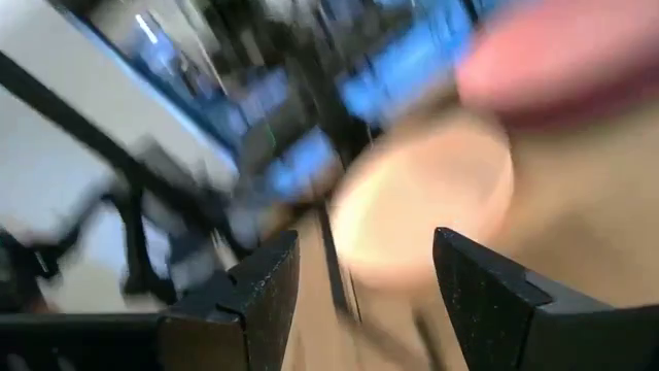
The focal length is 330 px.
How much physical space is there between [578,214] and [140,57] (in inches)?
148.06

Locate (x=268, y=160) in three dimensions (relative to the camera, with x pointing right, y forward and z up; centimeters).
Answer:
(-20.6, 104.4, 8.2)

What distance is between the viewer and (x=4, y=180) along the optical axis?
1.983 m

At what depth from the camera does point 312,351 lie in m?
0.491

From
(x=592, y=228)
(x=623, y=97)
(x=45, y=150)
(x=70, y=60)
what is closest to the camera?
(x=623, y=97)

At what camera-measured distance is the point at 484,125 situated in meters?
0.337

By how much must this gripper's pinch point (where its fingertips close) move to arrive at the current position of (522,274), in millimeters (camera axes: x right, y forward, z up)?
(31, -37, -1)

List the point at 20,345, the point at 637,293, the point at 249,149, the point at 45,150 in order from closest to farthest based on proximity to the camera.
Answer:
the point at 20,345
the point at 637,293
the point at 249,149
the point at 45,150

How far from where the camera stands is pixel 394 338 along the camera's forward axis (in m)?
0.419

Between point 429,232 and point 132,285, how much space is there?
2.407 ft

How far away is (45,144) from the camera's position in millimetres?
2004

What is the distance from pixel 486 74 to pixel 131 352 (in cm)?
35.8

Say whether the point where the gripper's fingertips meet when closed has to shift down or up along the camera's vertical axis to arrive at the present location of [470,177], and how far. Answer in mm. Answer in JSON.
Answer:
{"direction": "up", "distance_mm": 27}

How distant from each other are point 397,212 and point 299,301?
0.330 m

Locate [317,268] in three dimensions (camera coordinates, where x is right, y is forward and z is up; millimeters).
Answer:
(-31, 621, -152)

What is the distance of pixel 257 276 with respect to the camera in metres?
0.072

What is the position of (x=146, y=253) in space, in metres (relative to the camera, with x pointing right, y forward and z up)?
(-0.446, 0.789, -0.157)

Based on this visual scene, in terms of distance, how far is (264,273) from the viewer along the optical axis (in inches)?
2.87

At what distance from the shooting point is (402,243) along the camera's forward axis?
1.014 feet

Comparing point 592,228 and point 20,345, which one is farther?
point 592,228

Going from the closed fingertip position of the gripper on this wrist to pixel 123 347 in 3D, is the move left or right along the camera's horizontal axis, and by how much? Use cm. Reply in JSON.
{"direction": "left", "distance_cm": 3.4}

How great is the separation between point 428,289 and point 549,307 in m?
0.221

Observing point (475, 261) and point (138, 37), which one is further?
point (138, 37)

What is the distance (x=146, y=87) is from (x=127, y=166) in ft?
10.181

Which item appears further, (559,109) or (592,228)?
(592,228)

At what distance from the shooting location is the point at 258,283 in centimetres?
6.9

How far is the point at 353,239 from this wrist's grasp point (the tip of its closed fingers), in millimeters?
224
